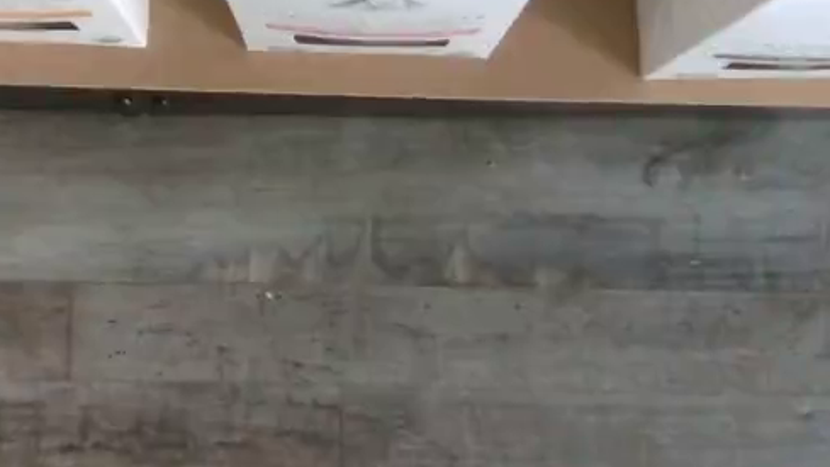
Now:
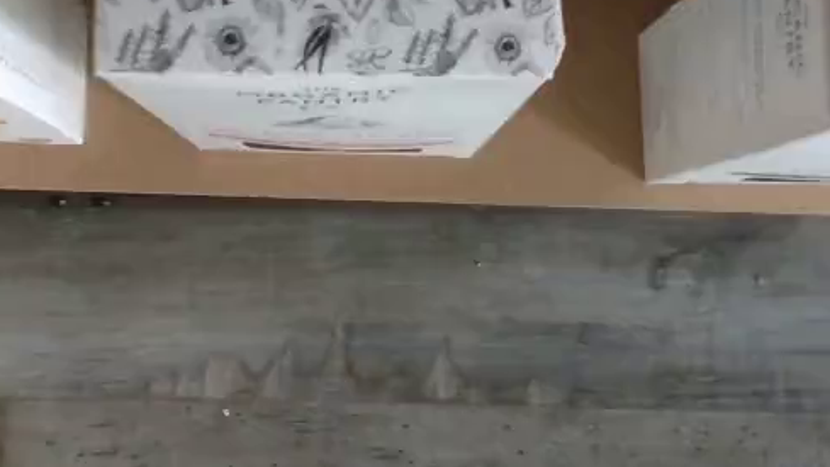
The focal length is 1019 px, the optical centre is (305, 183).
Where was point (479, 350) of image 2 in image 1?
[493, 239]
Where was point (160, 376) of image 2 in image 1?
[210, 263]
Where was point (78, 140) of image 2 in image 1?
[143, 42]
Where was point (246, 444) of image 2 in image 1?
[286, 322]
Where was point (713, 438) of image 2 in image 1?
[700, 315]
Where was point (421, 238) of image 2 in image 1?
[441, 141]
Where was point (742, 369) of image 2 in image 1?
[725, 254]
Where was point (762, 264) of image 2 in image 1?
[744, 162]
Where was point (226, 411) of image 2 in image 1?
[268, 294]
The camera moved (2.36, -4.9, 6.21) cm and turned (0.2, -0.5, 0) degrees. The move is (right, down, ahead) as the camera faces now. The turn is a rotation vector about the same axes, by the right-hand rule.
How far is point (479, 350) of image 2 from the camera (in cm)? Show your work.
Match in image 1: (493, 239)
Lens distortion: small
Corrected for the turn = (493, 239) rotated by (-0.2, 0.5, 0) degrees = (502, 243)
Disparity in y = 243 - 350 = -107 px
Pixels from centre = 243 - 183 = 60 px
Depth = (focal length * move down - pixels from centre * move ahead) / disparity = (1019 * (-4.9) - 60 * 6.21) / (-107) = (-4993.1 - 372.6) / (-107) = -5365.7 / (-107) = 50.1 cm
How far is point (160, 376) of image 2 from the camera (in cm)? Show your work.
Match in image 1: (210, 263)
Lens distortion: small
Corrected for the turn = (210, 263) rotated by (-0.2, 0.5, 0) degrees = (219, 267)
Disparity in y = 267 - 376 = -109 px
Pixels from centre = 267 - 183 = 84 px
Depth = (focal length * move down - pixels from centre * move ahead) / disparity = (1019 * (-4.9) - 84 * 6.21) / (-109) = (-4993.1 - 521.64) / (-109) = -5514.74 / (-109) = 50.6 cm
